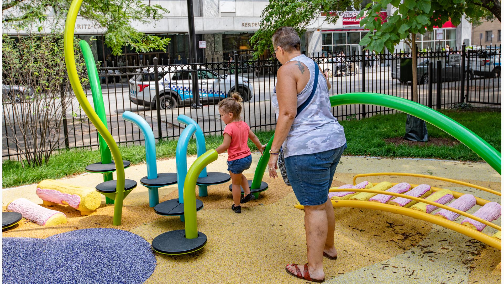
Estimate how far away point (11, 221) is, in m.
3.951
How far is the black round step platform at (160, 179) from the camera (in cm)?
423.8
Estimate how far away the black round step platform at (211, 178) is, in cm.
457.8
